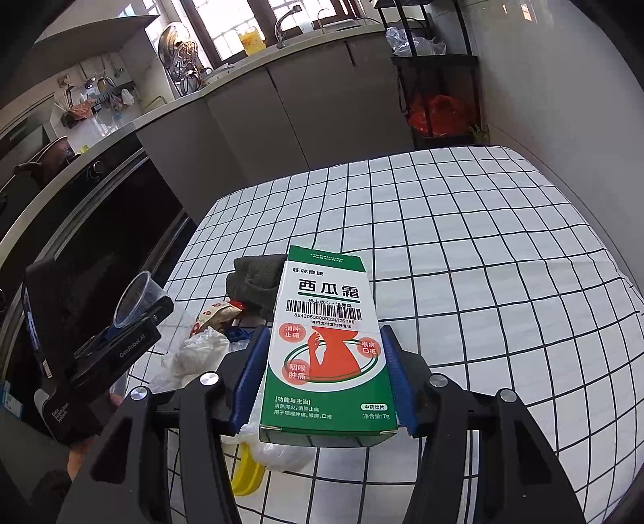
front-most of point (x=238, y=154), point (x=323, y=203) - point (x=323, y=203)
point (x=421, y=433) distance from viewpoint - 6.1 cm
camera range to point (x=502, y=321) - 17.5 cm
point (x=365, y=128) distance from lens - 97.2 cm
3D distance between point (x=233, y=326) and point (x=238, y=154) - 117.4 cm
